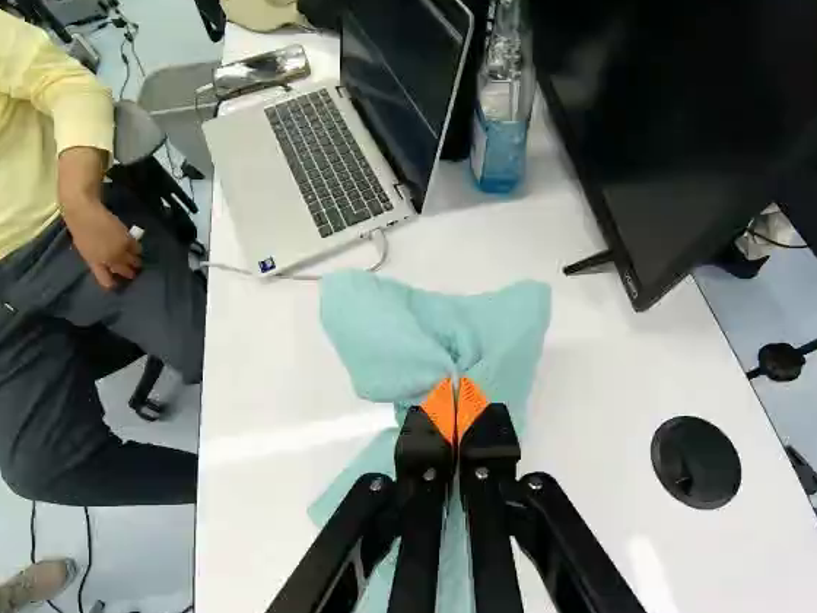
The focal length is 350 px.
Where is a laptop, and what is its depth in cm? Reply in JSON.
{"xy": [324, 165], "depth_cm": 49.5}
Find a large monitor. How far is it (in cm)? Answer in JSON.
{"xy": [693, 85], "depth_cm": 24.6}
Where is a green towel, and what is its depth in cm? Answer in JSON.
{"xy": [401, 337], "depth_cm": 20.5}
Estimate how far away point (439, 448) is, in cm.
12.9
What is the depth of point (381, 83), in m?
0.46
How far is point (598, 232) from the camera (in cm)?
46.1
